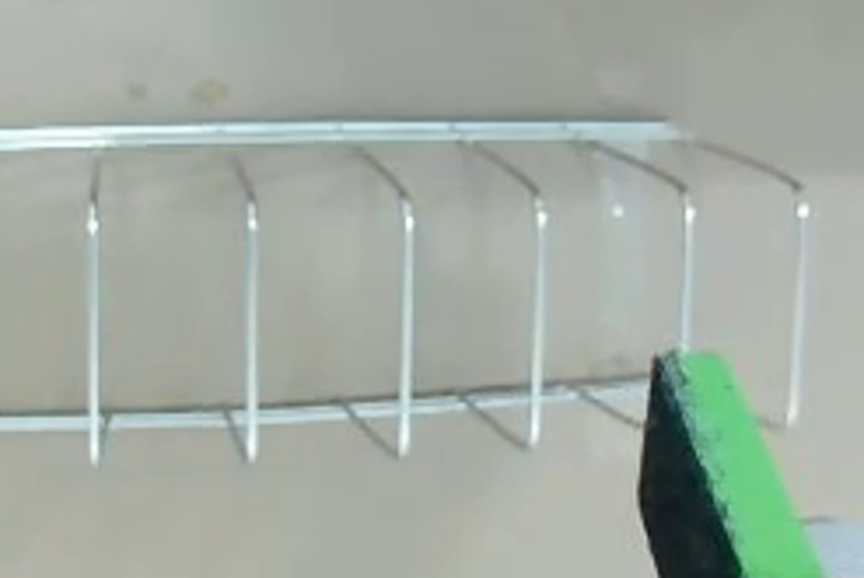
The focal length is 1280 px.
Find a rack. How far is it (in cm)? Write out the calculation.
Position in the image: (645, 155)
Endpoints: (225, 123), (230, 435)
Size in pixels = sqrt((230 - 225)**2 + (435 - 123)**2) = 312 px
Real size ~ 9.9 cm
Depth = focal length * real size / size in pixels = 1280 * 9.9 / 312 = 40.6 cm
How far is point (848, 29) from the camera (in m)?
0.42
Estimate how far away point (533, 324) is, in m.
0.41
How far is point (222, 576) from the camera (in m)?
0.40
